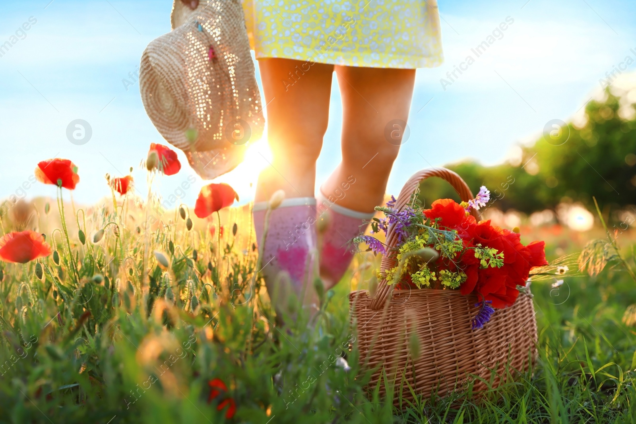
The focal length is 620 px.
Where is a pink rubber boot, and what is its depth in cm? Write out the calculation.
Position in the image: (288, 248)
Edges: (286, 200), (286, 301)
Span in pixels = 301 - 200 = 101 px
Real span: about 20.6 cm
Depth = focal length * real span / span in pixels = 620 * 20.6 / 101 = 126.5 cm
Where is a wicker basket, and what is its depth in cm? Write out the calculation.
Position in the image: (439, 328)
Edges: (381, 269), (502, 381)
Span in pixels = sqrt((502 - 381)^2 + (381 - 269)^2) = 165 px
Real span: about 29.3 cm
Depth = focal length * real span / span in pixels = 620 * 29.3 / 165 = 110.1 cm
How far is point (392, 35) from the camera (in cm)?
127.5
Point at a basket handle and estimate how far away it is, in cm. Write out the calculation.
Position in the image: (400, 206)
Edges: (371, 306), (446, 168)
Span in pixels = sqrt((446 - 371)^2 + (306 - 168)^2) = 157 px
Real span: about 30.2 cm
Depth = focal length * real span / span in pixels = 620 * 30.2 / 157 = 119.3 cm
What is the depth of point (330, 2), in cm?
123.0
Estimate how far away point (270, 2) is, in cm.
123.9
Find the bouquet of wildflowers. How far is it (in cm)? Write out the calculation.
Position in the image: (454, 251)
Edges: (373, 226), (546, 264)
Span in pixels = sqrt((546 - 373)^2 + (264 - 226)^2) = 177 px
Real span: about 32.5 cm
Depth = focal length * real span / span in pixels = 620 * 32.5 / 177 = 113.8 cm
